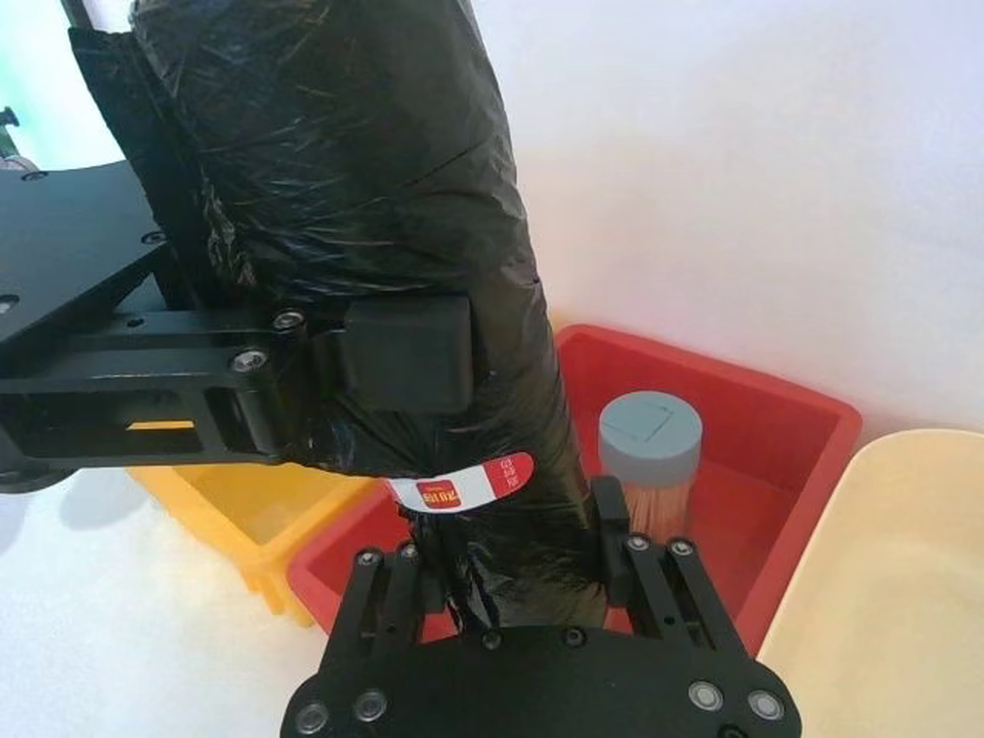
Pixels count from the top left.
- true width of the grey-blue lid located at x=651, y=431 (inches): 1.8
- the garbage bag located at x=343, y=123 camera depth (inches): 3.3
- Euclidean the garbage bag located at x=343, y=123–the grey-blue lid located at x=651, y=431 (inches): 9.3
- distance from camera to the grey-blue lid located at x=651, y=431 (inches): 11.5
